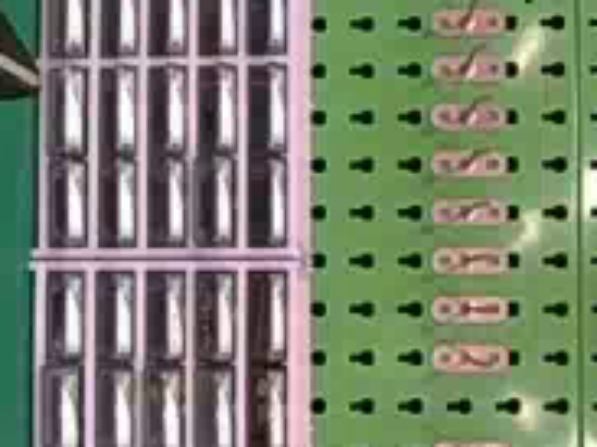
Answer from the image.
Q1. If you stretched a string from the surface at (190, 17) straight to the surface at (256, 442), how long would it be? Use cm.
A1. 35.5 centimetres.

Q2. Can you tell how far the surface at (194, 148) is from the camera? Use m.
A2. 0.595 metres.

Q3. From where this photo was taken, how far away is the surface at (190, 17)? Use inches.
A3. 23.9 inches.

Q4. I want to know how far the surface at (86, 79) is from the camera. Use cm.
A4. 61.2 centimetres.

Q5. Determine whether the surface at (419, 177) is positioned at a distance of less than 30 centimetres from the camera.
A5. No.

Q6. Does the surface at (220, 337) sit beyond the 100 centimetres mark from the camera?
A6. No.

